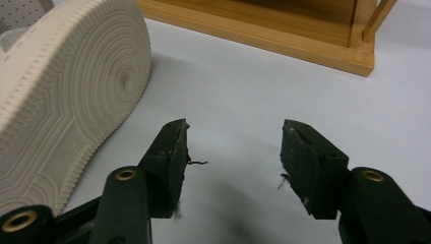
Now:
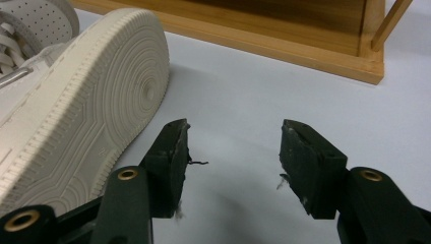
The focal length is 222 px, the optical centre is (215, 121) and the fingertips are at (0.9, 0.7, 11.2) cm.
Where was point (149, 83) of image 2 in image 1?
[127, 74]
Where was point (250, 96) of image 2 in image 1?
[239, 88]
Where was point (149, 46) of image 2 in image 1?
[126, 32]
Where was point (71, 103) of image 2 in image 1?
[30, 94]
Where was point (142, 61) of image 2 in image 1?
[118, 49]
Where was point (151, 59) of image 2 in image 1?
[129, 47]
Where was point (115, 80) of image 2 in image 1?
[85, 69]
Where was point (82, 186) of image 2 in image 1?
[50, 184]
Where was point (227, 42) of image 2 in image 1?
[213, 31]
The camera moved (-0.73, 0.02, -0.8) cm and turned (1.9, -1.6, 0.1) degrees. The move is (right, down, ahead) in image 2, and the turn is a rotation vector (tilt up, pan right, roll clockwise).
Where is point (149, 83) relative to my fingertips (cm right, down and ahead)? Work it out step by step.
In image 1: (127, 74)
Lens distortion: small, but the point shifts too little to triangulate reliably
Estimated depth ≈ 15.9 cm
Right of the camera = (x − centre x) × depth ÷ focal length = (149 − 215) × 15.9 ÷ 222 = -4.7 cm
Down from the camera = (y − centre y) × depth ÷ focal length = (83 − 121) × 15.9 ÷ 222 = -2.7 cm
Offset = (right, down, depth) − fingertips = (-4.7, -2.7, 15.9) − (0.9, 0.7, 11.2) = (-5.6, -3.4, 4.7) cm
Is that point where the fingertips would close? no
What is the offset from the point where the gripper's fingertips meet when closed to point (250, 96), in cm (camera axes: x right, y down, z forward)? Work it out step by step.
In image 1: (239, 88)
Lens distortion: small
Corrected for the turn = (239, 88) rotated by (-1.9, 1.6, -0.1) degrees = (245, 95)
Parallax in x = 245 − 250 = -5 px, too small to triangulate
Estimated depth ≈ 18.5 cm
Right of the camera = (x − centre x) × depth ÷ focal length = (250 − 215) × 18.5 ÷ 222 = 2.9 cm
Down from the camera = (y − centre y) × depth ÷ focal length = (96 − 121) × 18.5 ÷ 222 = -2.1 cm
Offset = (right, down, depth) − fingertips = (2.9, -2.1, 18.5) − (0.9, 0.7, 11.2) = (2.0, -2.8, 7.3) cm
Is that point where the fingertips would close? no
